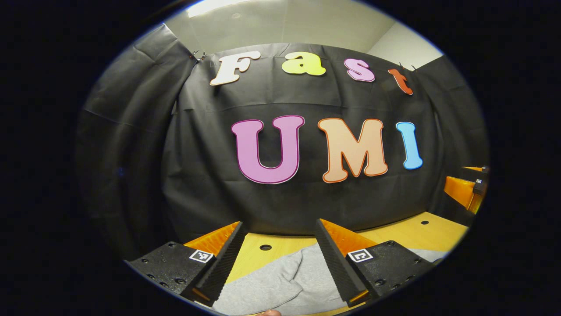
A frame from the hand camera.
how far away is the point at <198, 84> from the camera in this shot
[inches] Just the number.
23.0
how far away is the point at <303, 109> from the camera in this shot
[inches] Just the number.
22.3
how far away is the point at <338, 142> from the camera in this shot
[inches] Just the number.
21.7
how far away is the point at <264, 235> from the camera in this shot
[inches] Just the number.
24.3
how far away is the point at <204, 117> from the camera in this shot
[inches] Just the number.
22.9
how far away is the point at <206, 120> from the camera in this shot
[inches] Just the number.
23.0
